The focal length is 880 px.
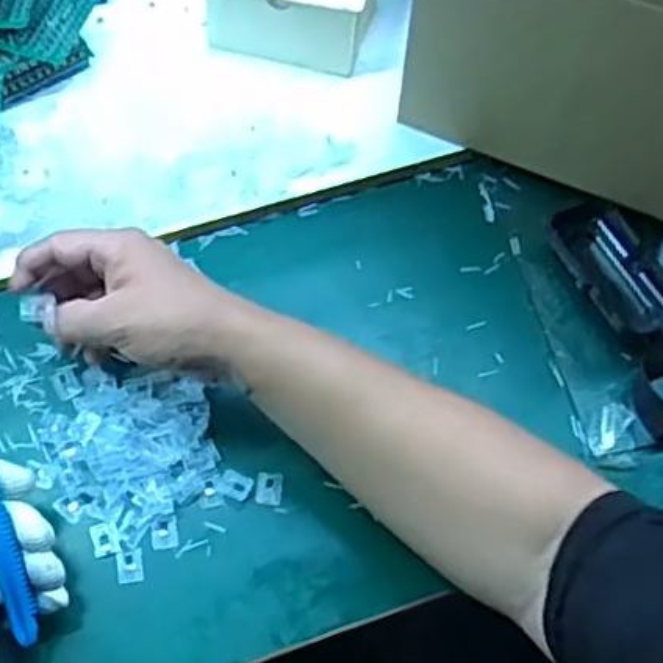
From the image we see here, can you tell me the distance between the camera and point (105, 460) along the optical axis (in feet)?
1.774

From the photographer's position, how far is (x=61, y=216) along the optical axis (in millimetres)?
603

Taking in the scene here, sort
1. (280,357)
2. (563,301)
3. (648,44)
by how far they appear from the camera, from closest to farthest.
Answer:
(280,357) → (648,44) → (563,301)

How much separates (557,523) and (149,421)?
0.255 metres

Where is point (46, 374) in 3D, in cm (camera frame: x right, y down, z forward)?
(-19.2, 2.9, 57.3)

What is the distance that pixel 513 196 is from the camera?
0.677 metres

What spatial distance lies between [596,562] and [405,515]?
10.4 cm

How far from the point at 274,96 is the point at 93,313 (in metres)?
0.279

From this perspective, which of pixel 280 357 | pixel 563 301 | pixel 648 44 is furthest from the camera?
pixel 563 301

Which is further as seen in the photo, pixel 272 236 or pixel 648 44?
pixel 272 236

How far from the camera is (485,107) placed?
2.123 feet

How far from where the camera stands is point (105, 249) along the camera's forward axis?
1.655 feet

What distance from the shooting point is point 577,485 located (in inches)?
18.64

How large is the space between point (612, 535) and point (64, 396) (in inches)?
13.45

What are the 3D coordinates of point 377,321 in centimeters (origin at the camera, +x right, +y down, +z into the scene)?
(3.1, -0.6, 62.0)

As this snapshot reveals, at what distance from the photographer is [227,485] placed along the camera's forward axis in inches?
21.60

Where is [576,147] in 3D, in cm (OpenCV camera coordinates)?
(17.2, -12.9, 65.2)

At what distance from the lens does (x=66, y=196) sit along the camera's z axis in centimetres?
60.5

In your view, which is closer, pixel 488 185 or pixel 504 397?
pixel 504 397

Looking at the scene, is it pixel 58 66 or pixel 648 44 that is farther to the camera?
pixel 58 66

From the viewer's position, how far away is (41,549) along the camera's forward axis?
0.483 meters

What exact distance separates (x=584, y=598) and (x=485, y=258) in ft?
0.913

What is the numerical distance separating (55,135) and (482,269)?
1.067 feet
